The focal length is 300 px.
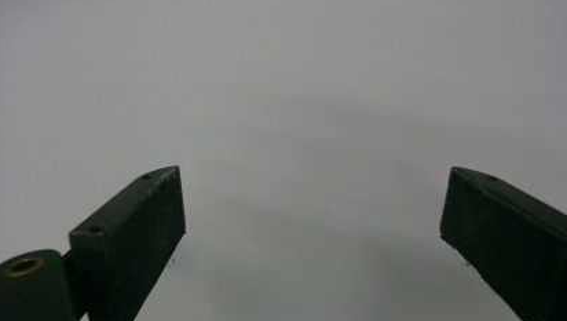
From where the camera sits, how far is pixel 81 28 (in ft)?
0.682

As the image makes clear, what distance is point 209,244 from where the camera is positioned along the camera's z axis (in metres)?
0.123

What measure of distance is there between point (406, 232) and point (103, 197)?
134 millimetres

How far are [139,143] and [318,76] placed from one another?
10.3 centimetres

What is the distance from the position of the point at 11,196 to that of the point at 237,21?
0.527ft

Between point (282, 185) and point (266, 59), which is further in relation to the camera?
point (266, 59)

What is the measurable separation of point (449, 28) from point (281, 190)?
0.517 feet

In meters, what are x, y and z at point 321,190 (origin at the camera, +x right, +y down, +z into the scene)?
(0.017, 0.013, 0.134)

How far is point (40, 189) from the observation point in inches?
5.52

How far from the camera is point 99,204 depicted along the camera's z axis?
0.436ft

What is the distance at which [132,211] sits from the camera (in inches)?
2.64

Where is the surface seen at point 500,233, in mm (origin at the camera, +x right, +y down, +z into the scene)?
(52, 18, 71)

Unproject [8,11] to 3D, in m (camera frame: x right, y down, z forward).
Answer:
(-0.203, -0.110, 0.222)

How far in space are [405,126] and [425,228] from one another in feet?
0.175

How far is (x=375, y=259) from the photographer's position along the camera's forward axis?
0.383 feet

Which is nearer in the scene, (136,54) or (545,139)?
(545,139)

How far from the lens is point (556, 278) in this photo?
6.0cm

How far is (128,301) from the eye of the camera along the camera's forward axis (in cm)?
6.5

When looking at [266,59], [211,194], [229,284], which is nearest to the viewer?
[229,284]

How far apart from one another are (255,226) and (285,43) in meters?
0.121

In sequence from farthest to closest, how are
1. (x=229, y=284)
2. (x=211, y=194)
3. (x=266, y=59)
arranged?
(x=266, y=59), (x=211, y=194), (x=229, y=284)

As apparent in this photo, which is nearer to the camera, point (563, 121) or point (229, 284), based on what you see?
point (229, 284)

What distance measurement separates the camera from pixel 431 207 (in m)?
0.127
